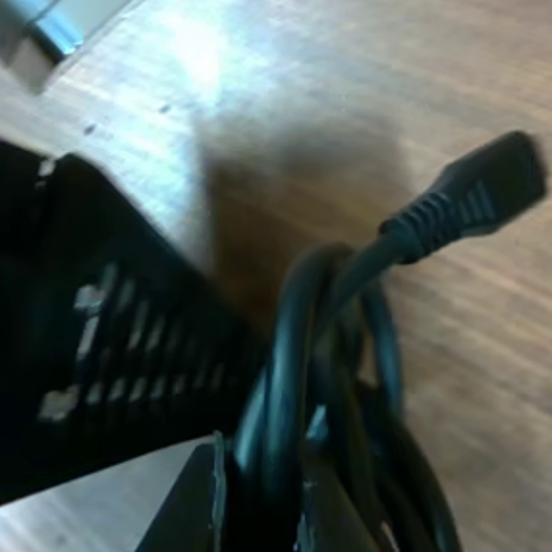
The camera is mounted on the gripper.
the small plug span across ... 1.5 cm
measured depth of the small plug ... 11.9 cm
